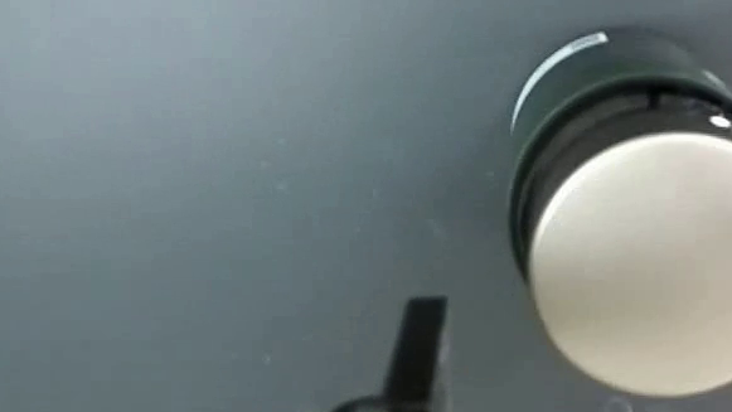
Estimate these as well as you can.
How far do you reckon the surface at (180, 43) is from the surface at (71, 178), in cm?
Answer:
Roughly 5.8 cm in a straight line.
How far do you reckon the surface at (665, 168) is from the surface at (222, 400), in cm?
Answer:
Roughly 21.7 cm in a straight line.
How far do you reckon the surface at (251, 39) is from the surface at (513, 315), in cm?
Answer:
Roughly 12.0 cm in a straight line.
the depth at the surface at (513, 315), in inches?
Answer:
I'd say 11.9 in.
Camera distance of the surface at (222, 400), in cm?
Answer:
Roughly 33.2 cm.
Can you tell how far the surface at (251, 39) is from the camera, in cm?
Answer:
Somewhere near 29.2 cm.
